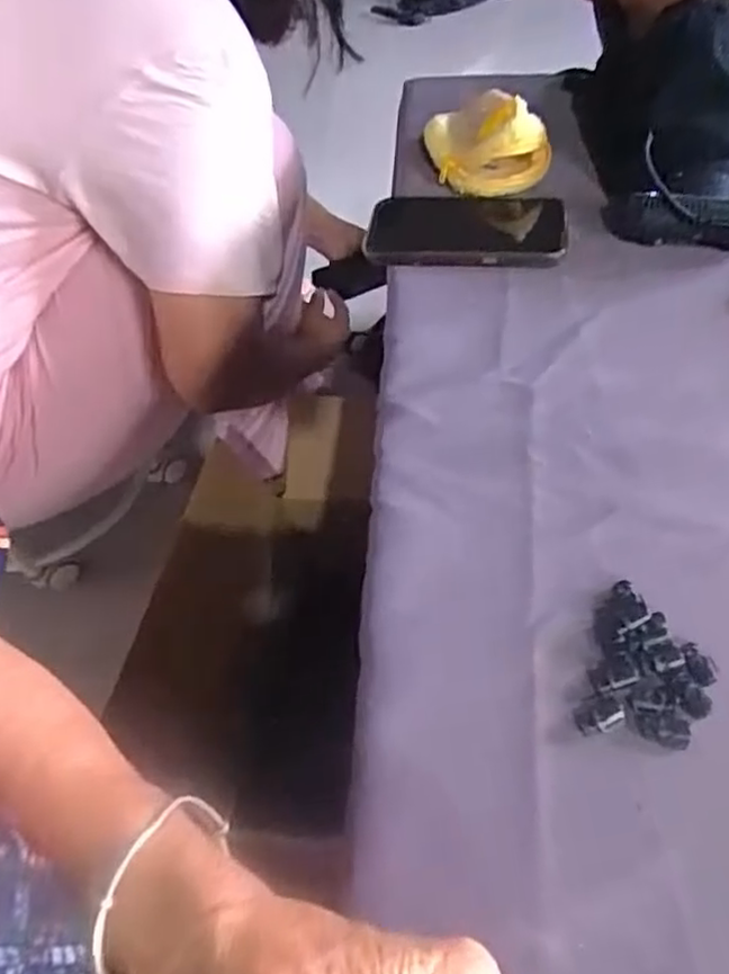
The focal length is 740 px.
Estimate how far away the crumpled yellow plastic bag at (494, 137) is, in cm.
60.7
